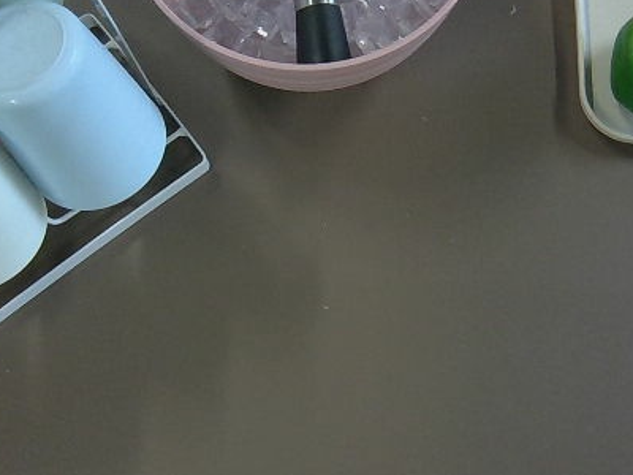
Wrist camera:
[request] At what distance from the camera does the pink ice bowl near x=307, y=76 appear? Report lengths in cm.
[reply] 39.1
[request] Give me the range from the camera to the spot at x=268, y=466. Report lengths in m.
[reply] 0.424
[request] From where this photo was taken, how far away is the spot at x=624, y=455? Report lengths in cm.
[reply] 41.9
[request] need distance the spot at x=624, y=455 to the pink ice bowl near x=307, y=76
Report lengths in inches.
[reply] 11.0
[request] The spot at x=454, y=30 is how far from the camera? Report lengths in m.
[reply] 0.489
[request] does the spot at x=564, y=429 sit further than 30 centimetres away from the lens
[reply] Yes.
